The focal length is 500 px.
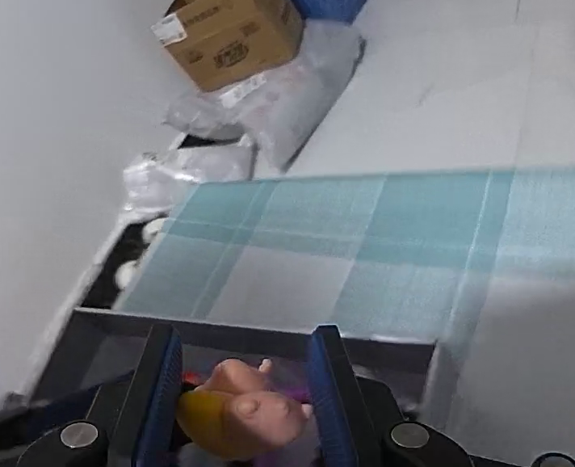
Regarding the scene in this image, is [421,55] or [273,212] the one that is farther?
[421,55]

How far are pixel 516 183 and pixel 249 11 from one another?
87.4 centimetres

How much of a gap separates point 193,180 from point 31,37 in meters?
0.47

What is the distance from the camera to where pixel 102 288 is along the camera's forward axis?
40.72 inches

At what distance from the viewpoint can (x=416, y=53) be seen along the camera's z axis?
104.6 centimetres

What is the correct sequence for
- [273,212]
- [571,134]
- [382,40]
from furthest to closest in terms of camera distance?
[382,40]
[571,134]
[273,212]

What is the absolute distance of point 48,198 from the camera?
3.133ft

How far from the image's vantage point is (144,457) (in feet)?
0.25

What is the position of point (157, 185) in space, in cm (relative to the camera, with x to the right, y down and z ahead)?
(-27.7, -10.2, 104.1)

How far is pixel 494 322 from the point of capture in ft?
0.61

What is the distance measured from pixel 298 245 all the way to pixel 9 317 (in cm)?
87.9

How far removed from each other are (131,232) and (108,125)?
0.810 ft

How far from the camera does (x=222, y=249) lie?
0.982ft

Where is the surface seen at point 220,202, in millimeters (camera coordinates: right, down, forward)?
(-44, -21, 328)

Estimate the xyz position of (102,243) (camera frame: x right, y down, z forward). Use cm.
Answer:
(-41.3, 2.5, 106.6)

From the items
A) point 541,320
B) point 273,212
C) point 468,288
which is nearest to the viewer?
point 541,320

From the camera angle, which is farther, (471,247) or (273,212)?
(273,212)

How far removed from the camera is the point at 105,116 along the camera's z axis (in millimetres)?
1035

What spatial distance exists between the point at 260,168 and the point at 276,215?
0.80 meters

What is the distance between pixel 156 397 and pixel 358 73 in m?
1.12

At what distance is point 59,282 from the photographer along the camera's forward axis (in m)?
0.99

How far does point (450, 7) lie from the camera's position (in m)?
1.08

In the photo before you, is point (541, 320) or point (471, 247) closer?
point (541, 320)
